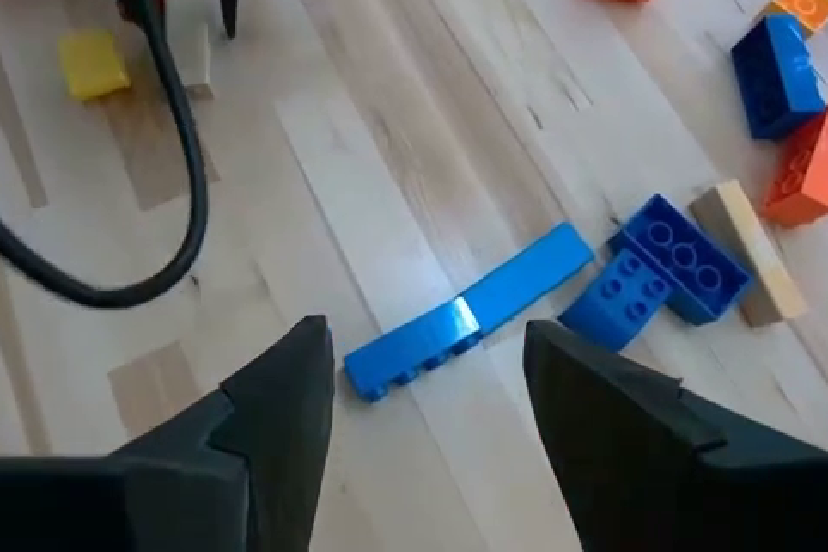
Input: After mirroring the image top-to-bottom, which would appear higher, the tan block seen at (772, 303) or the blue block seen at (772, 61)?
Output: the tan block
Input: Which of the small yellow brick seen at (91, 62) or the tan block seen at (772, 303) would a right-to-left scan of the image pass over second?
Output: the small yellow brick
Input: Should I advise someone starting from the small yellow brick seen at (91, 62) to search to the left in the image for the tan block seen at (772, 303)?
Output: no
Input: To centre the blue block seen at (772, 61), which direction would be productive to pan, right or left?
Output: right
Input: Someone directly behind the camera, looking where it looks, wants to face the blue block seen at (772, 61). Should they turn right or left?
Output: right
